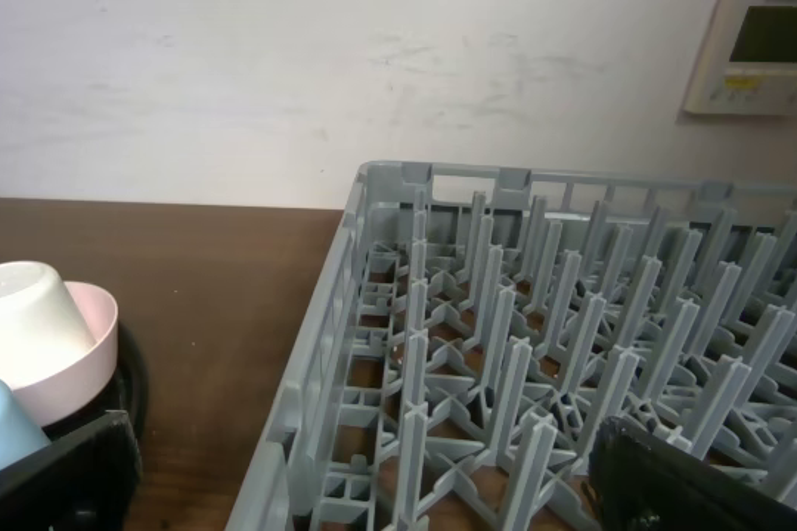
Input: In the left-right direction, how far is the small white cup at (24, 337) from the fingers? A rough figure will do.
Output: left 8 inches
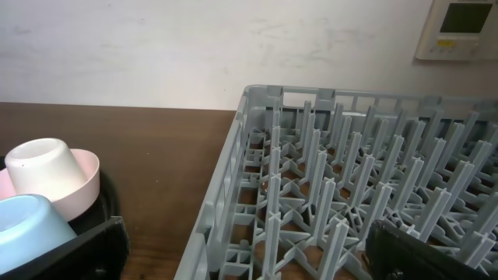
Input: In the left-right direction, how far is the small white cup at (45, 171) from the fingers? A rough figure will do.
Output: left 9 inches
